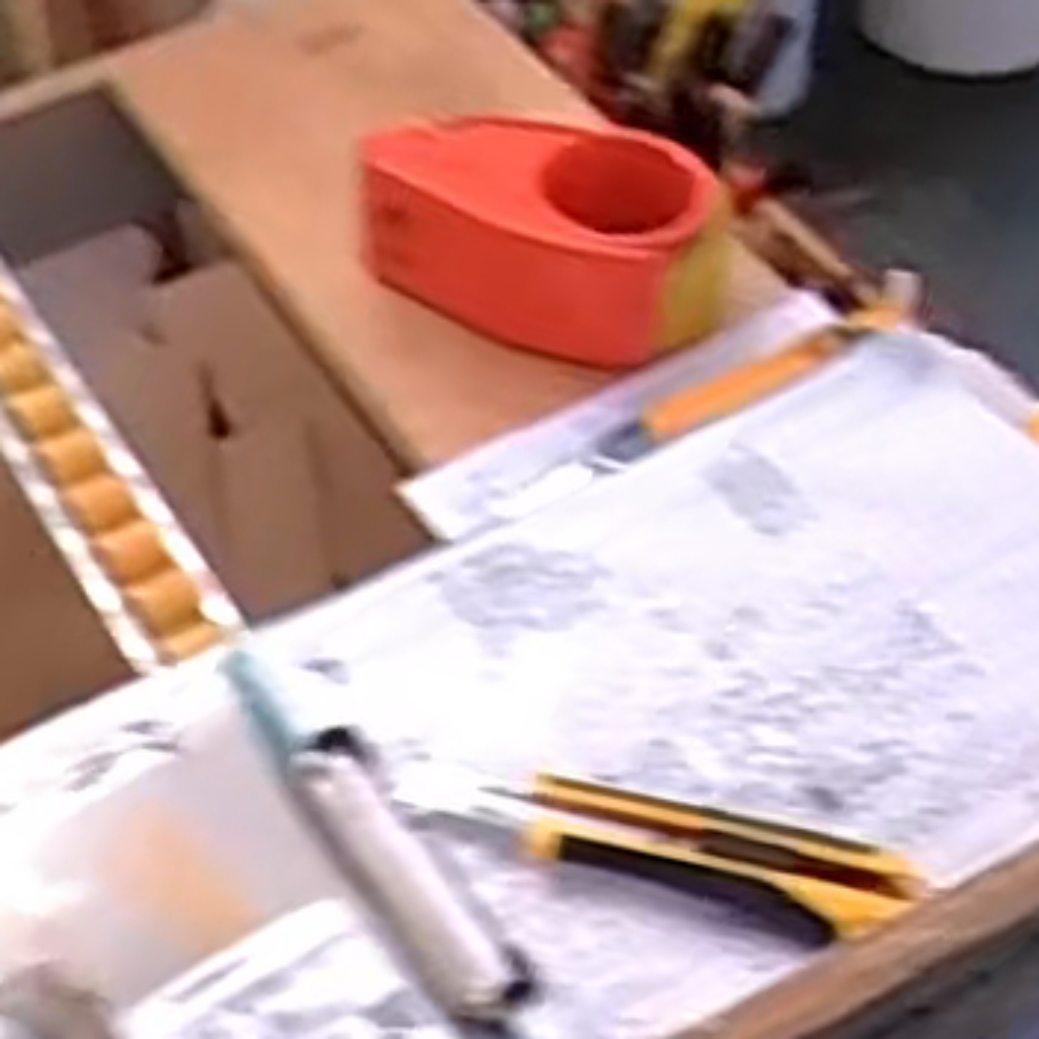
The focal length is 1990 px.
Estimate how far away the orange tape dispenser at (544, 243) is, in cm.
88.9
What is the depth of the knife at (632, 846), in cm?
64.1
